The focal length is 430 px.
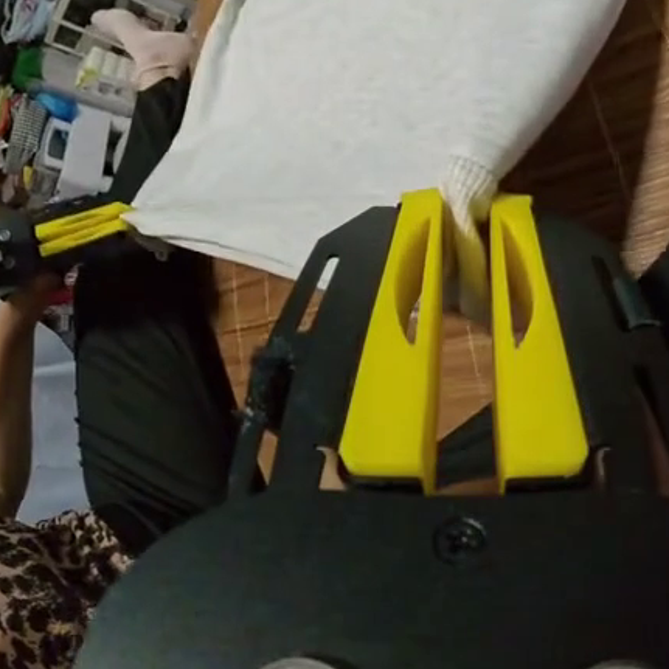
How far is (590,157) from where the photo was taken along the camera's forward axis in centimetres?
22.9

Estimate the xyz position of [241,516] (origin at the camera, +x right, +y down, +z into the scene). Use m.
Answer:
(-0.014, 0.026, 0.063)

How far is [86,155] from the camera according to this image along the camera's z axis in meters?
2.220

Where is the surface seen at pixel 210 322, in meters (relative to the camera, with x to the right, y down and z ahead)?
(-0.159, -0.011, 0.570)

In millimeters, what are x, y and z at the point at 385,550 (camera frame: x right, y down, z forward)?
(5, 28, 55)

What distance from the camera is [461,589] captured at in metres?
0.050

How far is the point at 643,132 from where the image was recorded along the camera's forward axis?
200mm

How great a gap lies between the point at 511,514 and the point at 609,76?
0.950 feet

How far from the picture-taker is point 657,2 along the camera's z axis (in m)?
0.173

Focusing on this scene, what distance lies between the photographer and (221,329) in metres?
0.553

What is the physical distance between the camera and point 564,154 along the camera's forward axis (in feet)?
0.792

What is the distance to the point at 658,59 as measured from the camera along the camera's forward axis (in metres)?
0.183

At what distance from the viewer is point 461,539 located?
0.182 ft
